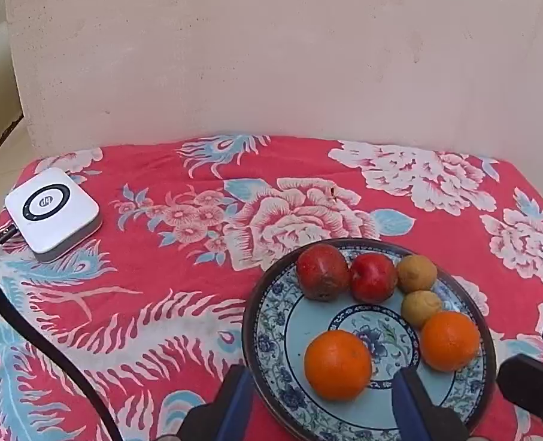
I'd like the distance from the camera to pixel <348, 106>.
~34.1 centimetres.

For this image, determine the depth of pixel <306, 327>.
~19.9 centimetres.

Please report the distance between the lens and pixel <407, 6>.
~27.6 centimetres.

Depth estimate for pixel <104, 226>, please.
~25.1 centimetres.

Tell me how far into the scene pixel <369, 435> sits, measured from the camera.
~15.1 centimetres.

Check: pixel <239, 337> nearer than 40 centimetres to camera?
Yes.

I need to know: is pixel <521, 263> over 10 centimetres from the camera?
Yes.

